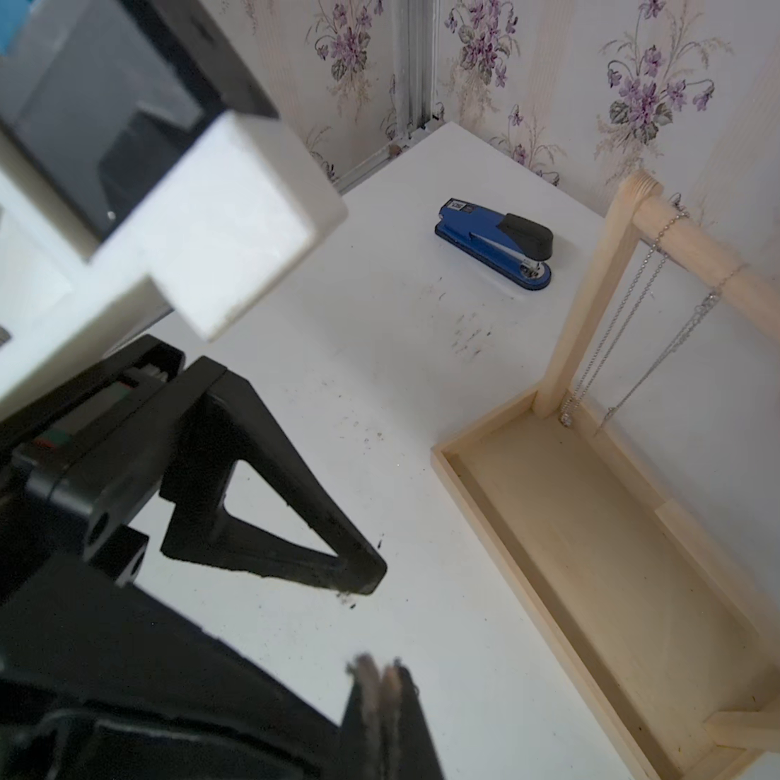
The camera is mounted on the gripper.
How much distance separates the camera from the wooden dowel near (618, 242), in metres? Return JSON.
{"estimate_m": 0.291}
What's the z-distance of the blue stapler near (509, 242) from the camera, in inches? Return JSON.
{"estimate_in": 21.2}
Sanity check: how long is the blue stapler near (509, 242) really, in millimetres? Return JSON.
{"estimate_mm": 144}
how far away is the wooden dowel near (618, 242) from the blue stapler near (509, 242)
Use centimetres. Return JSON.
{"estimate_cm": 26.2}
